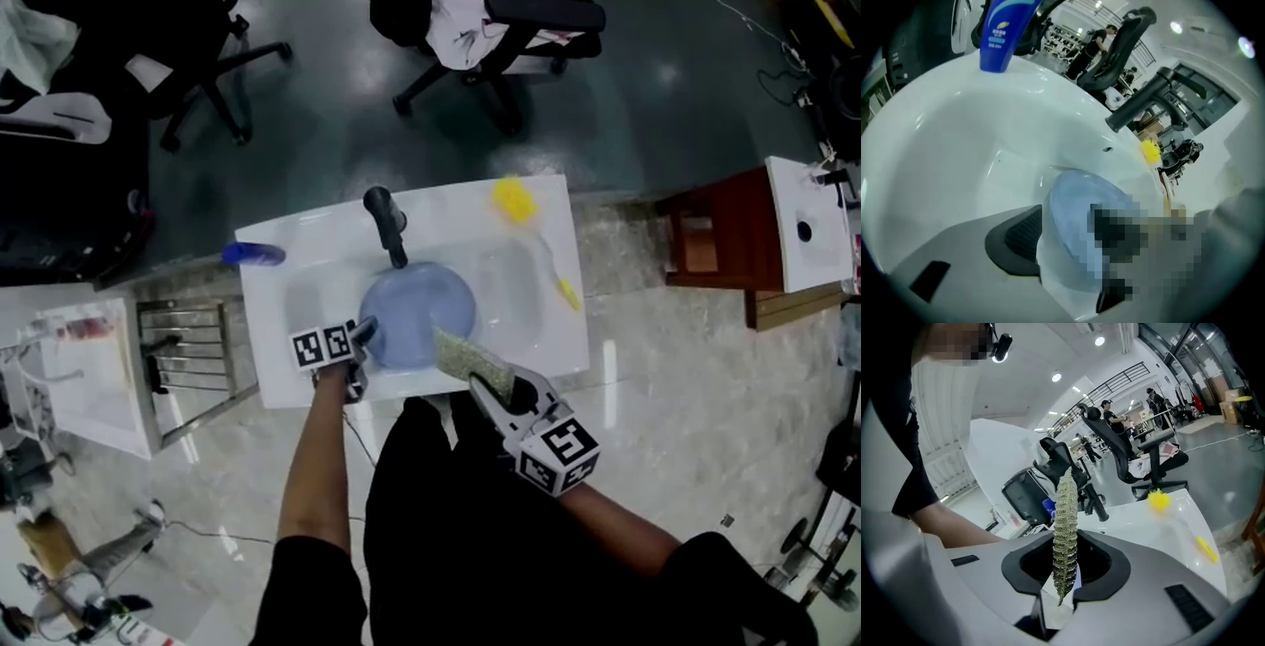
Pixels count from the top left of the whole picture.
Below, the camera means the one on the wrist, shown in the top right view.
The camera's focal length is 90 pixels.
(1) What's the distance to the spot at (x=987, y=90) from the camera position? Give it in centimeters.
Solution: 8.3
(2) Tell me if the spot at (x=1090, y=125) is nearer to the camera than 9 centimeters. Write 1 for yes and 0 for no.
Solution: 0
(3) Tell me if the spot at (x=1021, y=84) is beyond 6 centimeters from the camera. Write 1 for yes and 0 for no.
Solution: 1
